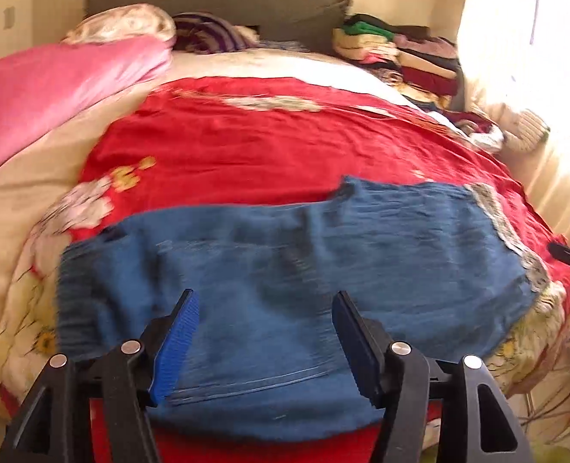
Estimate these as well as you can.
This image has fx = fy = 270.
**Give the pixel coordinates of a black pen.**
Not in this picture.

**At which pixel can you see the bed, and how far away, in inches?**
<268, 148>, 12.8in

**Any pants in view?**
Yes.

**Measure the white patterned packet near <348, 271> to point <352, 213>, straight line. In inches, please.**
No white patterned packet in view.

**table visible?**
No.

